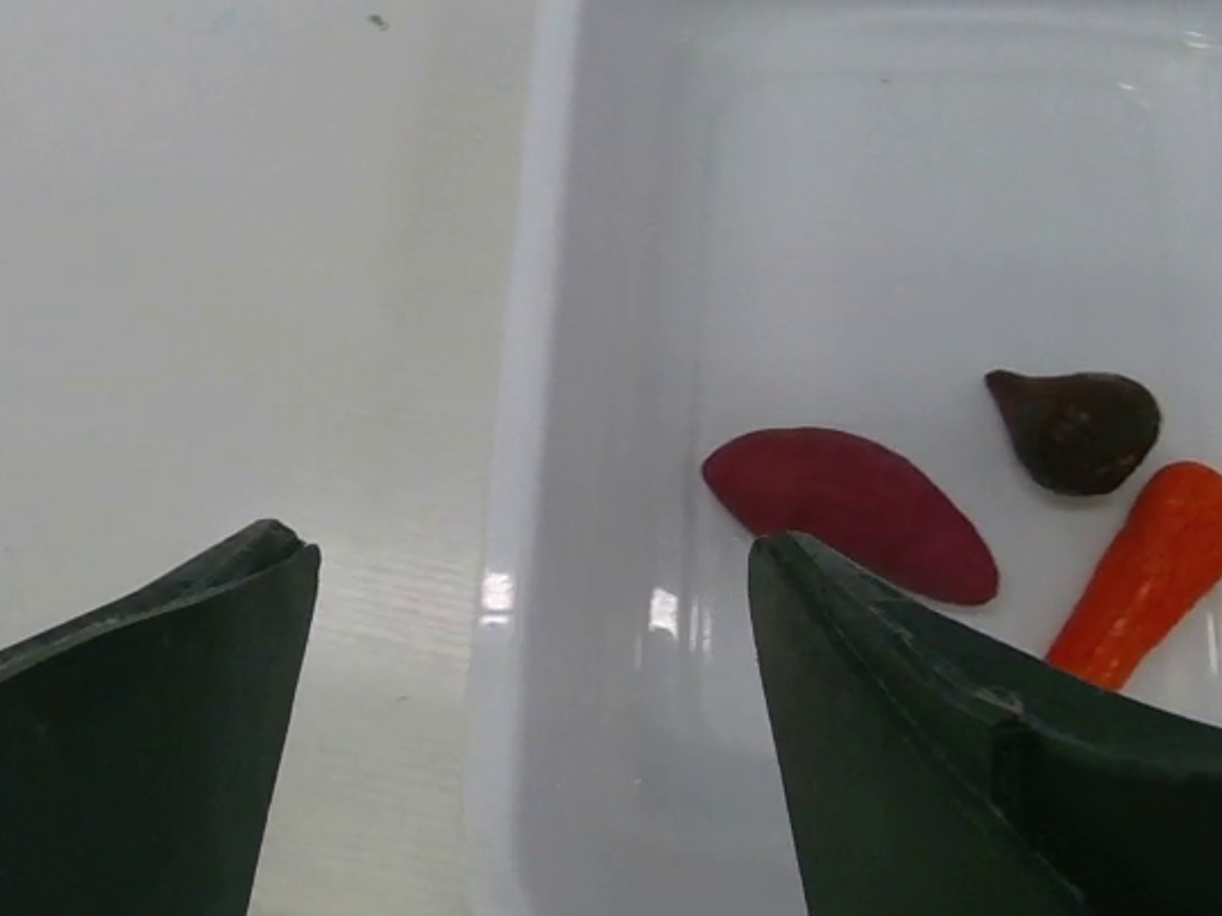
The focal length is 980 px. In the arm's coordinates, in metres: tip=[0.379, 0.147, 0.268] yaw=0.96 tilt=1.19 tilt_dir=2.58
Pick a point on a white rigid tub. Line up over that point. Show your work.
White rigid tub: pixel (962, 130)
Spot straight below the gripper: (614, 661)
Gap right in the picture ≈ 0.160 m
Gap up in the picture ≈ 0.233 m
Picture right, in the arm's axes = (cos(yaw), sin(yaw)) = (cos(0.96), sin(0.96)) = (0.574, 0.819)
Picture up, in the arm's axes = (-sin(yaw), cos(yaw)) = (-0.819, 0.574)
Move = gap right · picture right + gap up · picture up = 0.160 · (0.574, 0.819) + 0.233 · (-0.819, 0.574) = (-0.099, 0.265) m
New position = tip + move = (0.379, 0.147) + (-0.099, 0.265) = (0.280, 0.412) m
Length of the move = √((-0.099)² + 0.265²) = 0.283 m
Lined up before moving (within 0.02 m)? 0.283 ≥ 0.02, so no
